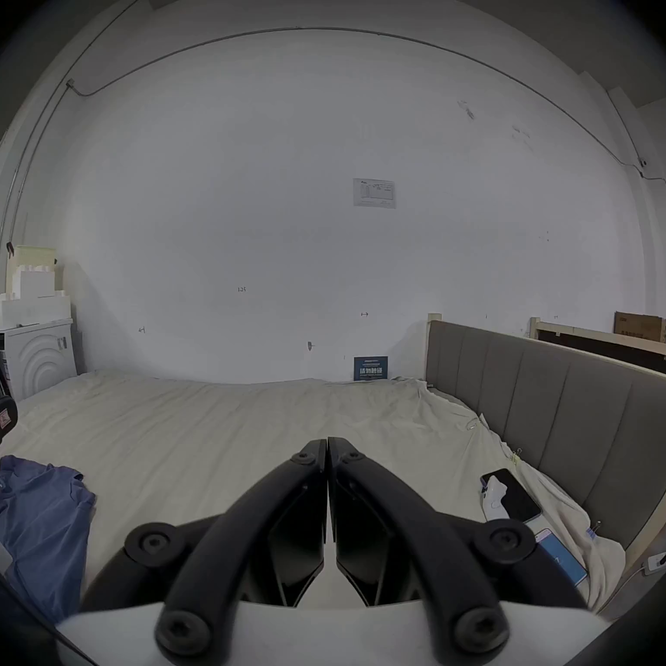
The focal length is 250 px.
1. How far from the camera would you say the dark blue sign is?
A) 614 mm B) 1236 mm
B
